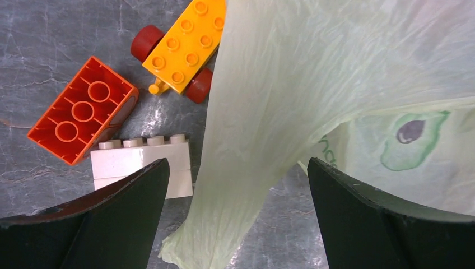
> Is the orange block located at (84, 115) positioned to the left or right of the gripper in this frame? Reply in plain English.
To reach the orange block located at (84, 115), the hand has to go left.
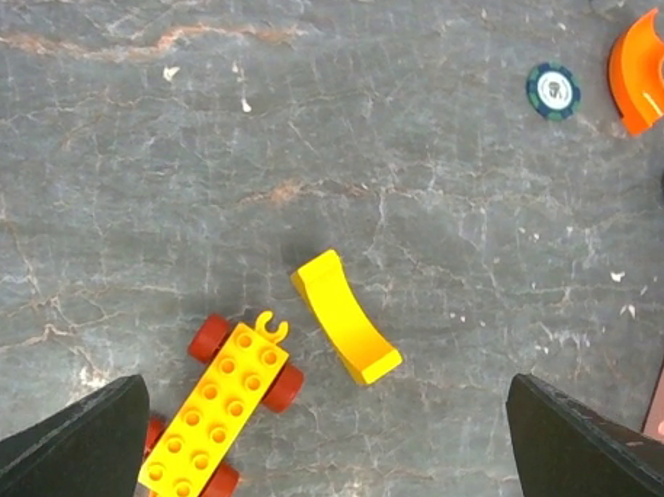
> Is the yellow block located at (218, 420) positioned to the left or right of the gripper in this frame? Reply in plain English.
To reach the yellow block located at (218, 420), the hand has to go left.
